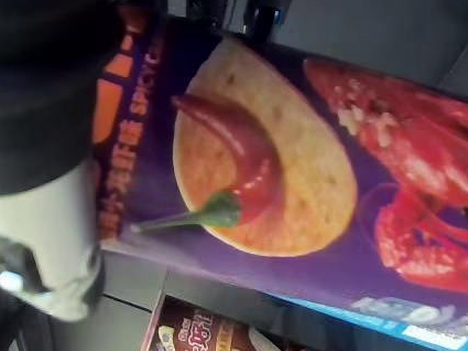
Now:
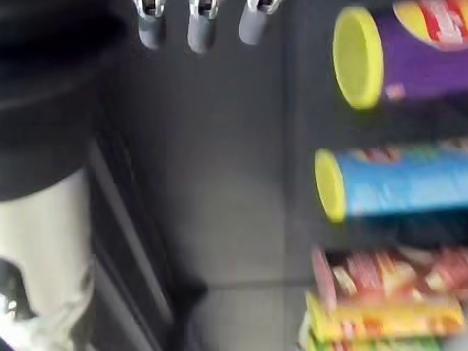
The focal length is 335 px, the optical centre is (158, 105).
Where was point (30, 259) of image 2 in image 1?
on the gripper
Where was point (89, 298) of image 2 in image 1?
on the gripper
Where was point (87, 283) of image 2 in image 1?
on the gripper
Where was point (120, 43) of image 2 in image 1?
on the gripper
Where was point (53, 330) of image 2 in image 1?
on the gripper
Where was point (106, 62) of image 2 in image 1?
on the gripper
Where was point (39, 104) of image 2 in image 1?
on the gripper
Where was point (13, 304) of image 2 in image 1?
on the gripper
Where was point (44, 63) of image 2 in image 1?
on the gripper
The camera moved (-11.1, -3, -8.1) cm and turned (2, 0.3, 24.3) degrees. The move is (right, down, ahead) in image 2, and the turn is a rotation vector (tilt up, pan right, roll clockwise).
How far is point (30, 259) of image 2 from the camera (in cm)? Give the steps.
In image 1: it moves with the camera, so can't triangulate
Estimated depth ≈ 7.0 cm
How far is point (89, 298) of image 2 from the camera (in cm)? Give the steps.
In image 1: it moves with the camera, so can't triangulate
Estimated depth ≈ 8.3 cm
